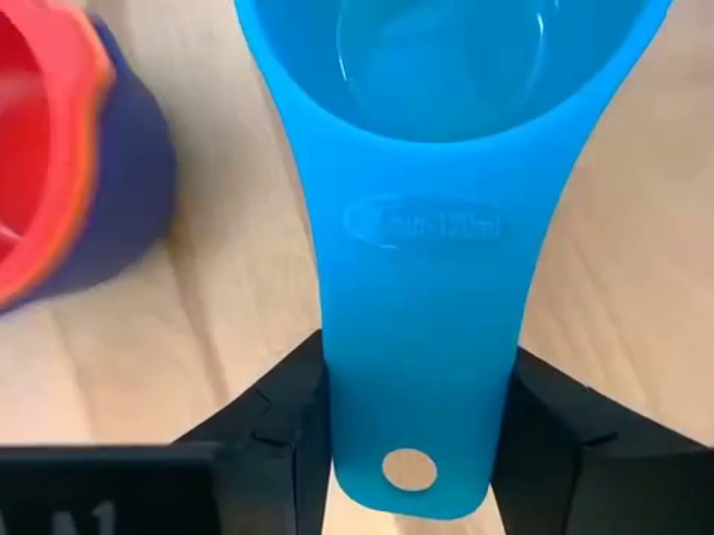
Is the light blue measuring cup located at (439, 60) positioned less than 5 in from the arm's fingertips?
yes
